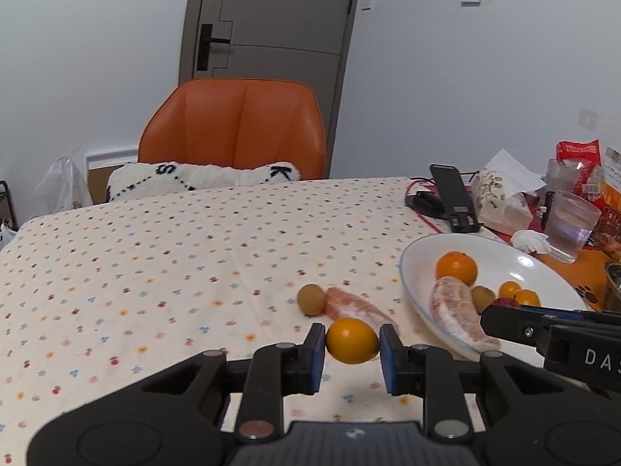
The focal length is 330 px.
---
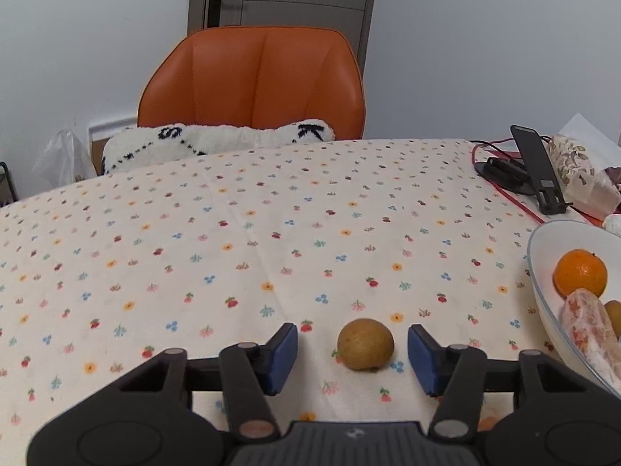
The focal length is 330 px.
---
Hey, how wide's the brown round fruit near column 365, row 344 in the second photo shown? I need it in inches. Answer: 1
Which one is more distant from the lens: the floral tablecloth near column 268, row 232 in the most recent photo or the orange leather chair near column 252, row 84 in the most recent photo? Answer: orange leather chair
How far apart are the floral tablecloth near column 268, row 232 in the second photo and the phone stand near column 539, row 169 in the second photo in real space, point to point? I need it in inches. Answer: 13
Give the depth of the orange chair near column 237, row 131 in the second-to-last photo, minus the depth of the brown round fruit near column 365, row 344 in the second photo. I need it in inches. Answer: 24
